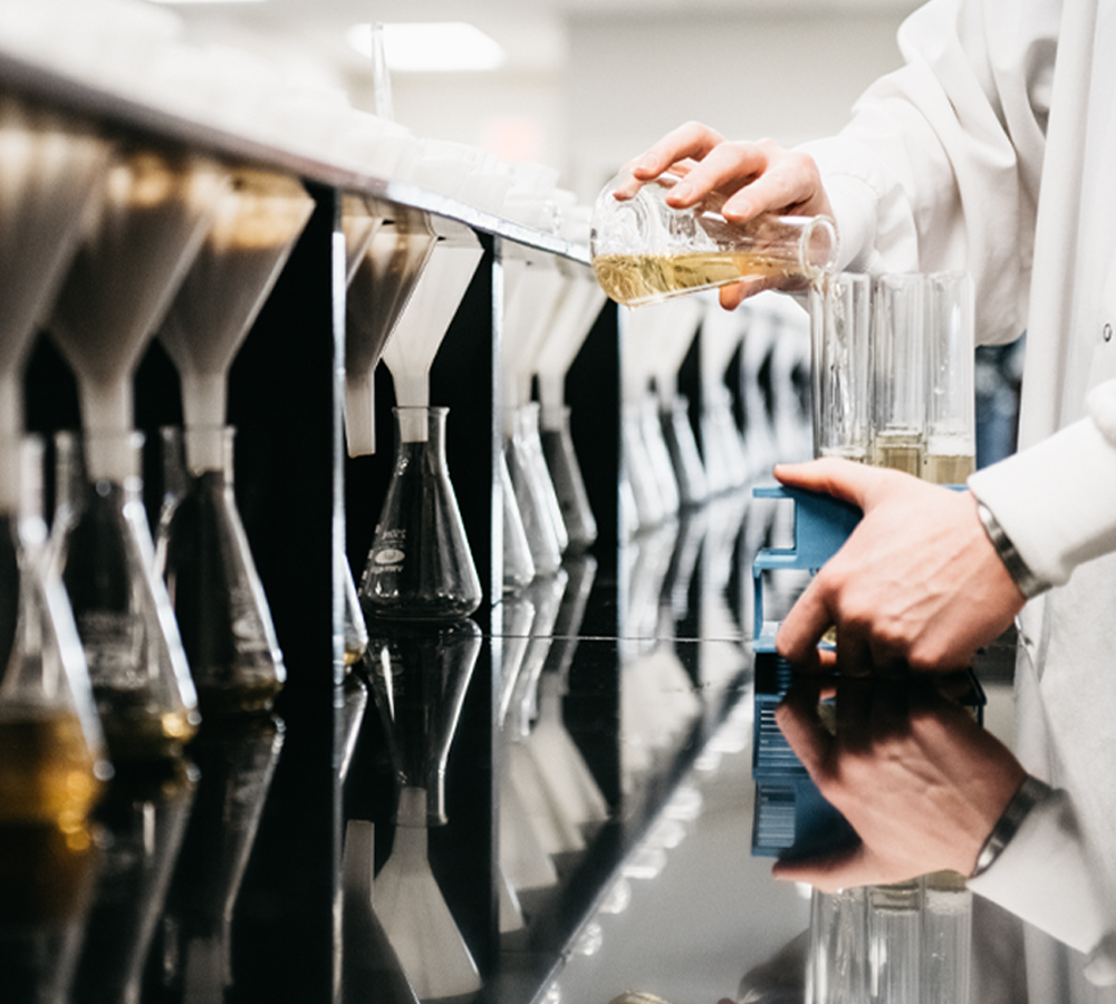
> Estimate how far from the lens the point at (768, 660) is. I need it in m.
about 1.070 metres
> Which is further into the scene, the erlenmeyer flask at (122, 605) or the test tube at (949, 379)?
the test tube
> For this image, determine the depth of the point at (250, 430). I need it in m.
about 0.979 metres
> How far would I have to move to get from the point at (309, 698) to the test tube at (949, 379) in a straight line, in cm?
about 36.5 centimetres
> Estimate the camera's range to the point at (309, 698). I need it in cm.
about 97.2 centimetres
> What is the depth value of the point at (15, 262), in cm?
about 76.3 centimetres
